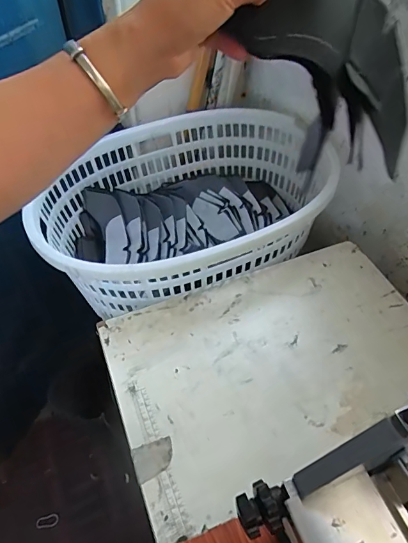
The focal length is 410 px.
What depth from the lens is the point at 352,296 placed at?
2.510 ft

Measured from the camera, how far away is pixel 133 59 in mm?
285

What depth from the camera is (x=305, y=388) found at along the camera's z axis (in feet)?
2.144

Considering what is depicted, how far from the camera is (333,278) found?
793 mm

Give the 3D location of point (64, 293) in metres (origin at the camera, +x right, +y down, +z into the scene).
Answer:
(-0.394, 0.062, 1.156)

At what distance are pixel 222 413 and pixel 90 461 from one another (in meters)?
0.800

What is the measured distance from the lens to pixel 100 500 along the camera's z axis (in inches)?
47.19

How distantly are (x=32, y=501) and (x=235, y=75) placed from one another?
1.339 m

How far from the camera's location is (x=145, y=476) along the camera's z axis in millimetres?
575

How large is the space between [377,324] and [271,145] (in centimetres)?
54.6

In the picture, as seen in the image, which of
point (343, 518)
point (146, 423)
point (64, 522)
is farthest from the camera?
point (64, 522)

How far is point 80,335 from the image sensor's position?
1.214 metres

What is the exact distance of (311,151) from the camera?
52.7cm

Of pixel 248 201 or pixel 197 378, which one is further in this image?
pixel 248 201

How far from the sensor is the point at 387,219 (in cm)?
84.2

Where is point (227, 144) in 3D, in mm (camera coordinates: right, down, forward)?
(63, -337, 1078)

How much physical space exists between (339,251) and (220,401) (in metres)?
0.401

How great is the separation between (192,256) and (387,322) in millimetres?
366

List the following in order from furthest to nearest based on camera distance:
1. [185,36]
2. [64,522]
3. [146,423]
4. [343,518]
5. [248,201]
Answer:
[64,522]
[248,201]
[146,423]
[343,518]
[185,36]

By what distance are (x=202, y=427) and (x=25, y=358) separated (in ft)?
2.486

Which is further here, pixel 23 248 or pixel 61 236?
pixel 23 248

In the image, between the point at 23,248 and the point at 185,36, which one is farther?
the point at 23,248

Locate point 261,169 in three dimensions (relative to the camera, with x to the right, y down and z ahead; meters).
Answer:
(0.156, -0.274, 1.097)
